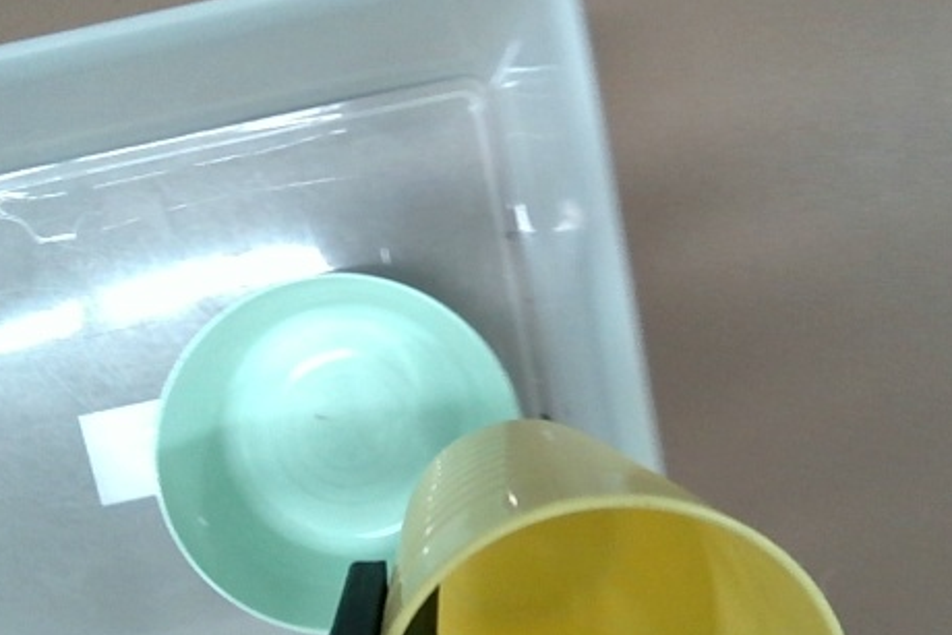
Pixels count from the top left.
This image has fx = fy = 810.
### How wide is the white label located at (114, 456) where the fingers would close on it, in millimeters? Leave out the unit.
25

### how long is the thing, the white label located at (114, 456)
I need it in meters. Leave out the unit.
0.036

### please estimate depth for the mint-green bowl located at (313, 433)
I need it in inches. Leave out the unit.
12.0

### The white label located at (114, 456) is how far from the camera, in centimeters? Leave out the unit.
30.3

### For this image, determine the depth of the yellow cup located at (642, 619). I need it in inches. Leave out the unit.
7.3

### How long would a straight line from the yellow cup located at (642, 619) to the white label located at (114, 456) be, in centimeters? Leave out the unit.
20.8

